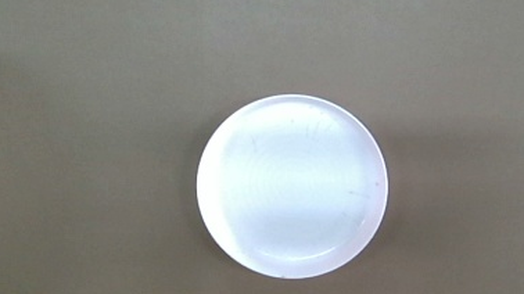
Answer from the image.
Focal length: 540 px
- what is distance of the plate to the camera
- 0.53 m
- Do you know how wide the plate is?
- 0.19 m
